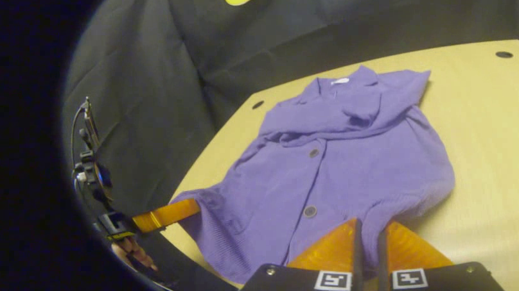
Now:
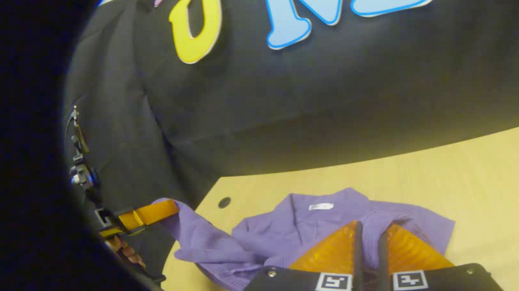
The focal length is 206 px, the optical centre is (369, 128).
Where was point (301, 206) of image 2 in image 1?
[325, 84]
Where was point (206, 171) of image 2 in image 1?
[236, 95]
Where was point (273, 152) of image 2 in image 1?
[304, 60]
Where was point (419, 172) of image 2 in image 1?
[409, 60]
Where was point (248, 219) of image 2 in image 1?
[281, 102]
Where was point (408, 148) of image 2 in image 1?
[403, 50]
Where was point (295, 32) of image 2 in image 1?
out of view
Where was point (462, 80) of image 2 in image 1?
[437, 3]
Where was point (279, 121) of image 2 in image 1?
[311, 34]
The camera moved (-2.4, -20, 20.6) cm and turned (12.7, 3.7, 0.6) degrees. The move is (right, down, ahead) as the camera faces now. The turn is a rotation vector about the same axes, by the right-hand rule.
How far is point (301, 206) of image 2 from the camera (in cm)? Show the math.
Match in image 1: (325, 84)
Lens distortion: too large to triangulate
Depth by eye: about 39.5 cm
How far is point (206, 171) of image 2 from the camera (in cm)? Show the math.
Match in image 1: (236, 95)
Lens distortion: too large to triangulate
Depth by eye: about 64.9 cm
